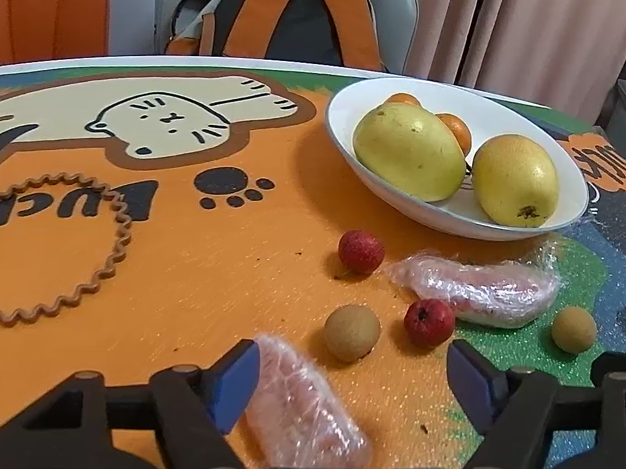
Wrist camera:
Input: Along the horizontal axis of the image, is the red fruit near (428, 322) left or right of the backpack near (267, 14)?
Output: right
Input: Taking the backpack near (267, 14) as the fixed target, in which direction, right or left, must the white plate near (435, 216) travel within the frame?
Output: left
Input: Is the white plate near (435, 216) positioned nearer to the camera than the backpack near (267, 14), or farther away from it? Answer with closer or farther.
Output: closer
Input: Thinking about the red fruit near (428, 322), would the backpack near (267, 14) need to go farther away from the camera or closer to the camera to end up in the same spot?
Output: closer
